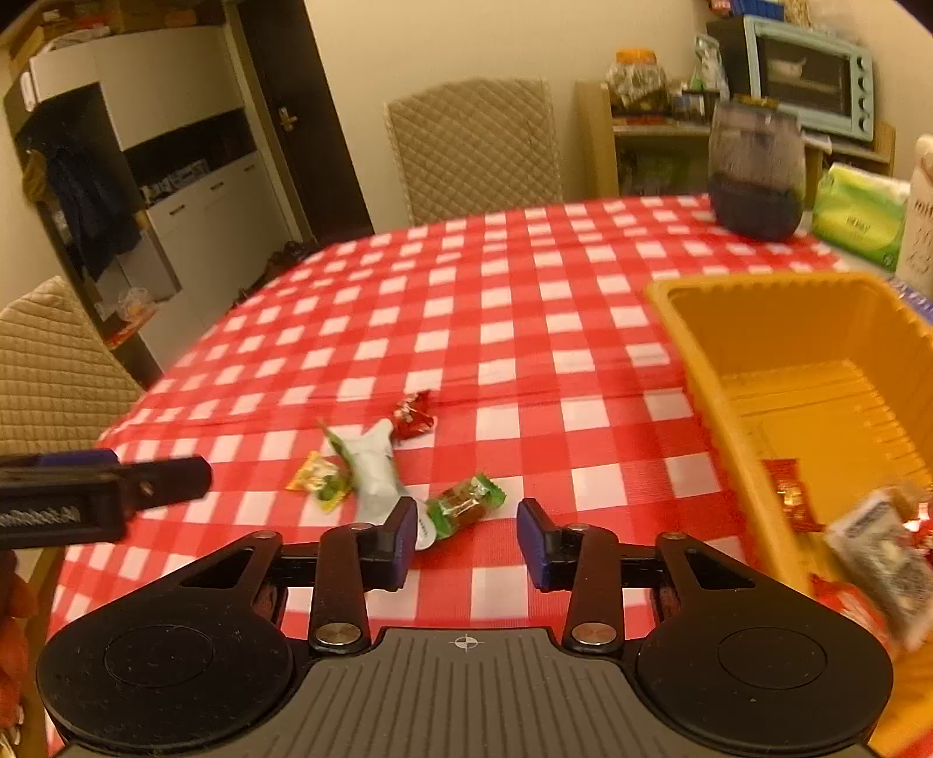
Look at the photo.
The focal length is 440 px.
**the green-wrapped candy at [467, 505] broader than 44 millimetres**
no

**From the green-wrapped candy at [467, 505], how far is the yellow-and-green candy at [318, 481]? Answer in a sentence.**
A string stretched from the green-wrapped candy at [467, 505] to the yellow-and-green candy at [318, 481] would measure 98 millimetres.

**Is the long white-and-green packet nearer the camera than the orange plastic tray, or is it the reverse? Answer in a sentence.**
Of the long white-and-green packet and the orange plastic tray, the one in front from the camera's view is the orange plastic tray.

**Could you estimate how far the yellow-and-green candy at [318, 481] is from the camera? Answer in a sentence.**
The camera's distance to the yellow-and-green candy at [318, 481] comes out to 256 millimetres.

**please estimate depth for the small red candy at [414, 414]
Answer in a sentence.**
The camera is separated from the small red candy at [414, 414] by 280 millimetres.

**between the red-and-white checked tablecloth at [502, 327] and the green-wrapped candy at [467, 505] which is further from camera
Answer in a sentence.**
Out of the red-and-white checked tablecloth and the green-wrapped candy at [467, 505], the one further from the camera is the red-and-white checked tablecloth.

